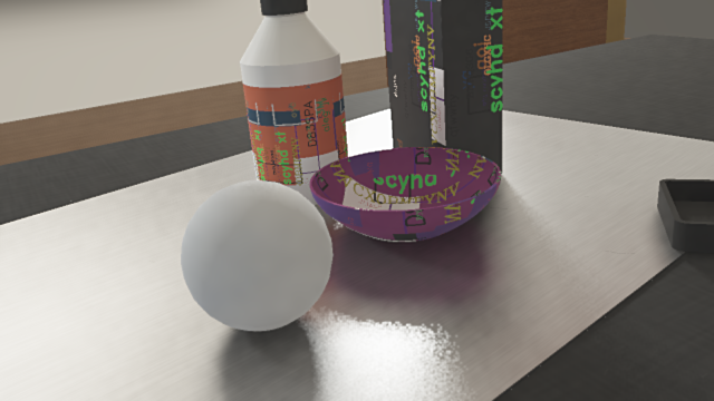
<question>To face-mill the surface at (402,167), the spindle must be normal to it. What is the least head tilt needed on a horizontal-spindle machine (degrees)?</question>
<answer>37</answer>
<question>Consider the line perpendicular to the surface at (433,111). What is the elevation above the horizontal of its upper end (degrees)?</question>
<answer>0</answer>
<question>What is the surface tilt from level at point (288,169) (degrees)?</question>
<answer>90</answer>
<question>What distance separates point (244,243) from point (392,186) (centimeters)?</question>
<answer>18.8</answer>
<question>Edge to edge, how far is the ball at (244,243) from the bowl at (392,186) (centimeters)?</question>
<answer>3.7</answer>
